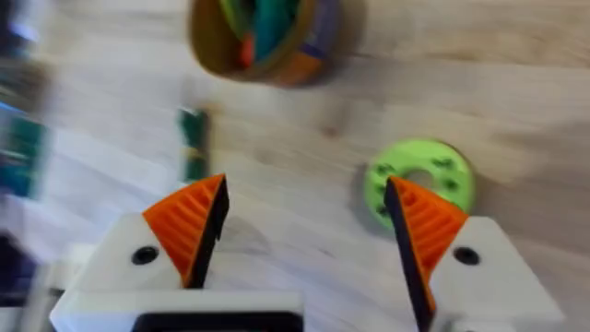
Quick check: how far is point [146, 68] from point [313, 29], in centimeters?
Approx. 36.9 centimeters
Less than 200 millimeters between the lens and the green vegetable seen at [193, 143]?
No
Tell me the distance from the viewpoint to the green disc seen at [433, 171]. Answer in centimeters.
Approx. 29.2 centimeters
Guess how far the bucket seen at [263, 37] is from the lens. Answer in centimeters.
Approx. 28.2 centimeters
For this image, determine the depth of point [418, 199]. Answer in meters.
Approx. 0.158 meters
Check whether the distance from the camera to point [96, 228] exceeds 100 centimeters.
No
